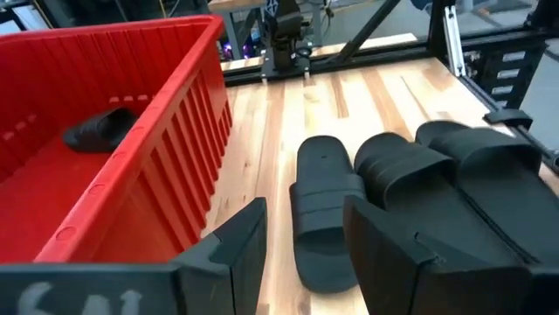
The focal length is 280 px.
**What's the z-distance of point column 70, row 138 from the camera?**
21.9 inches

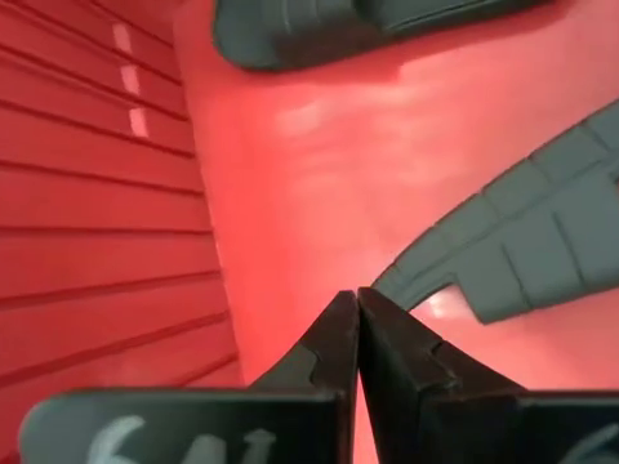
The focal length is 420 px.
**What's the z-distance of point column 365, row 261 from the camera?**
11.0 inches

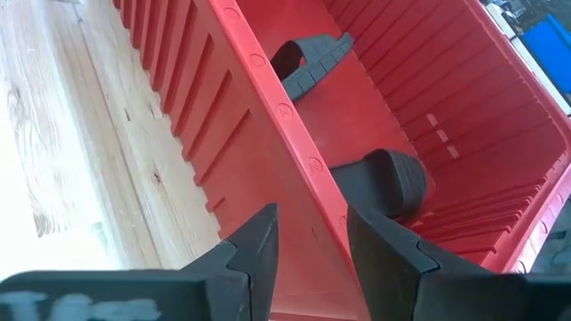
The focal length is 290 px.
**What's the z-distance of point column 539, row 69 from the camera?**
85.0 inches

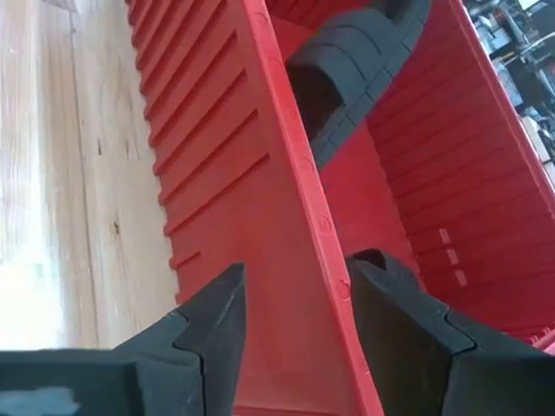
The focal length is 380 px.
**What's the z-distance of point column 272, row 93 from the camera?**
7.9 inches

